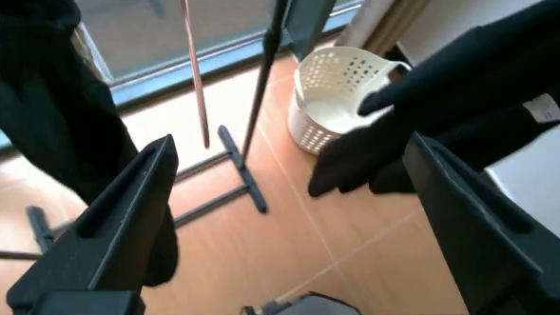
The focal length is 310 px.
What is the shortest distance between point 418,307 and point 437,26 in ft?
3.902

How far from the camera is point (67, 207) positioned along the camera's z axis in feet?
3.558

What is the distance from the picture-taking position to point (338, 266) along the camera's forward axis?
47.35 inches

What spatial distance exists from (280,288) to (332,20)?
1.245m

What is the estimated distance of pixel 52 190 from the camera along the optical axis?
3.606 feet

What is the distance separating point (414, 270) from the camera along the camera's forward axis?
1245 mm

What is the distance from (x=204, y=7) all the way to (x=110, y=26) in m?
0.341

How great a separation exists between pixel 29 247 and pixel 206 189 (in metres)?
0.623

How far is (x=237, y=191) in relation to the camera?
1.227 m

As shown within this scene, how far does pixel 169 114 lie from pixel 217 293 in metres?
0.745

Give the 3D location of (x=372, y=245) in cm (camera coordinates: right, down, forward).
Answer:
(36.9, 35.1, 125.7)

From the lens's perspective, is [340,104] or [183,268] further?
[340,104]

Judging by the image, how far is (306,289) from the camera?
115.4 cm

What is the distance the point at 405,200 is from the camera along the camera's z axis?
137.1 cm

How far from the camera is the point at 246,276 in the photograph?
1.127 metres

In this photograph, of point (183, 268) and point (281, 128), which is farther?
point (281, 128)

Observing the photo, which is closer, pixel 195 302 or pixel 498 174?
pixel 195 302

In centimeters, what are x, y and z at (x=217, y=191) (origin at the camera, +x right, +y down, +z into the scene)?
(-25.1, 13.4, 122.0)

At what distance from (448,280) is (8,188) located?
5.604 feet

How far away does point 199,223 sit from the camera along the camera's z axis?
116.5cm

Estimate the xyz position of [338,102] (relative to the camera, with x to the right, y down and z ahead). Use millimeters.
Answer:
(262, -249, 1401)
